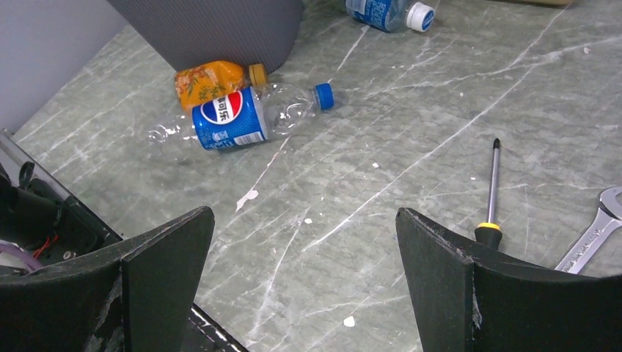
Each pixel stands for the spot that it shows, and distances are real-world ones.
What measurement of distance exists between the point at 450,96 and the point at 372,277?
0.22 m

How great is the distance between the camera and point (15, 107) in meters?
0.58

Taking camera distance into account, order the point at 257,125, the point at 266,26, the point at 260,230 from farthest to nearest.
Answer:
the point at 266,26 > the point at 257,125 > the point at 260,230

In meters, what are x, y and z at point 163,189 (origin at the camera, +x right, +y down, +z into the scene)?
(-0.201, 0.020, 0.415)

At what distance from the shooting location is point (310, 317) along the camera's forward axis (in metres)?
0.29

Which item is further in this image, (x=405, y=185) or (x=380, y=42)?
(x=380, y=42)

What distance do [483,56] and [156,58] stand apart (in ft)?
1.72

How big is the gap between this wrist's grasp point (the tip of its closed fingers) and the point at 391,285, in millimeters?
178

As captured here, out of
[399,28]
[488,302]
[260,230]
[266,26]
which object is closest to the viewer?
[488,302]

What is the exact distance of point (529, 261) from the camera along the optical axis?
269 mm

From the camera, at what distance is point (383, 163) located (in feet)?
1.14

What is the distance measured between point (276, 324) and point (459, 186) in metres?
0.22

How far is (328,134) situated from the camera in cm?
38.5

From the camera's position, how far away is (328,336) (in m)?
0.28

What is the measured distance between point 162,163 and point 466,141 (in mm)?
385

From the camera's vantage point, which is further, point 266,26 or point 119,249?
point 266,26

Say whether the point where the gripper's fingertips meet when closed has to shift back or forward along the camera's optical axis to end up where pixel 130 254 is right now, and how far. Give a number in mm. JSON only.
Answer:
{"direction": "back", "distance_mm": 61}

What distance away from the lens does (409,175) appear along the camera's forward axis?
334mm

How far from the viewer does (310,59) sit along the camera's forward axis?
45.6 centimetres

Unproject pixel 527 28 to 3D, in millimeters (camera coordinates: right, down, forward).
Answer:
(256, -177, 382)

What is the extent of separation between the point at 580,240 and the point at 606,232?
0.02 metres

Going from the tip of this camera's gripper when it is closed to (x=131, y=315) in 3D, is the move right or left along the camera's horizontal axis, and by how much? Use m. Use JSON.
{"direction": "left", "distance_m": 0.044}

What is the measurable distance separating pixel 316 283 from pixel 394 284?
73 millimetres

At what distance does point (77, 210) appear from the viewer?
0.43 meters

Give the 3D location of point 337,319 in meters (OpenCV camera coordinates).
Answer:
(0.019, 0.131, 0.287)

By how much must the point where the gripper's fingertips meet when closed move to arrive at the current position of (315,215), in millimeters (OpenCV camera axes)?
(5, 25, 191)

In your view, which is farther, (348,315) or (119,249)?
(348,315)
